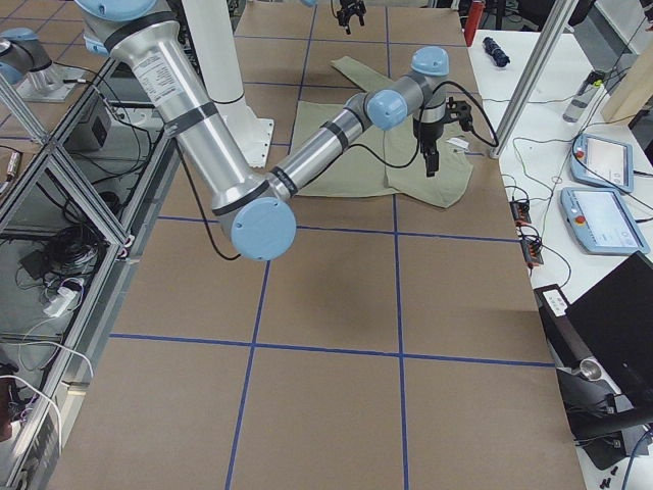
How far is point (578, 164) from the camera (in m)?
1.524
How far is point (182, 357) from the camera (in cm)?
99.9
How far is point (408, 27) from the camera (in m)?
2.035
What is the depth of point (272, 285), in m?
1.125
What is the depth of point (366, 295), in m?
1.105
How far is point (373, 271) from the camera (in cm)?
115.5
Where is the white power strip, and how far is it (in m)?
(64, 296), 1.843 m
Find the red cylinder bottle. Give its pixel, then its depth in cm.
(474, 15), 197.1 cm
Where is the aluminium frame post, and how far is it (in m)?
(557, 19), 1.021 m
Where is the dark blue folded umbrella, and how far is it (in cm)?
(499, 54), 199.5 cm
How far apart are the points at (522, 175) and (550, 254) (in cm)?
39.1
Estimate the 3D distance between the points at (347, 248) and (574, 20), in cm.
87.4
